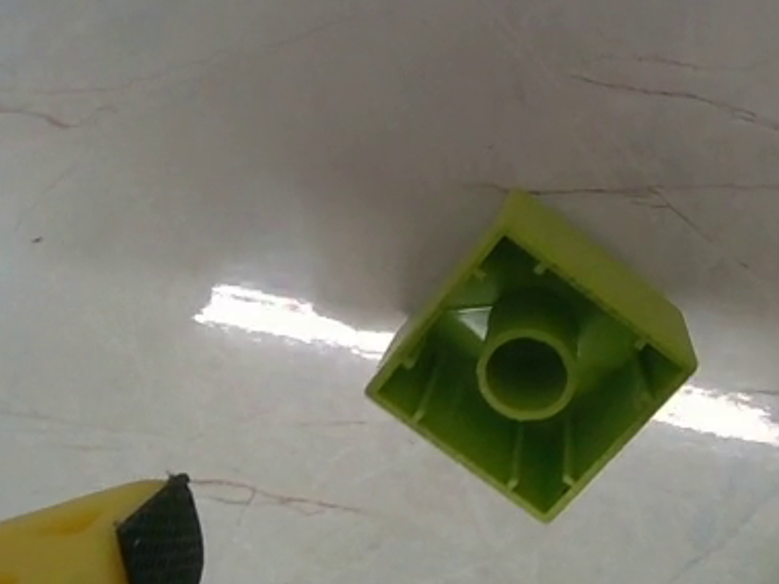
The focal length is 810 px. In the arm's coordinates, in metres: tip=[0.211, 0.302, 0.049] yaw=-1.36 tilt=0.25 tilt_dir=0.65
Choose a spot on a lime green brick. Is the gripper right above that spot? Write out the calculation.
Lime green brick: at (533, 381)
Spot straight below the gripper: (508, 436)
Error right in the image ≈ 0.003 m
Error up in the image ≈ 0.006 m
Image right, in the arm's axes = (cos(yaw), sin(yaw)) = (cos(-1.36), sin(-1.36)) = (0.209, -0.978)
Image up, in the arm's axes = (-sin(yaw), cos(yaw)) = (0.978, 0.209)
Move = error right · image right + error up · image up = 0.003 · (0.209, -0.978) + 0.006 · (0.978, 0.209) = (0.006, -0.002) m
Target = tip + move = (0.211, 0.302) + (0.006, -0.002) = (0.217, 0.300) m
Distance to move = √(0.006² + (-0.002)²) = 0.006 m
Lined up (within 0.02 m)? 0.006 < 0.02, so yes
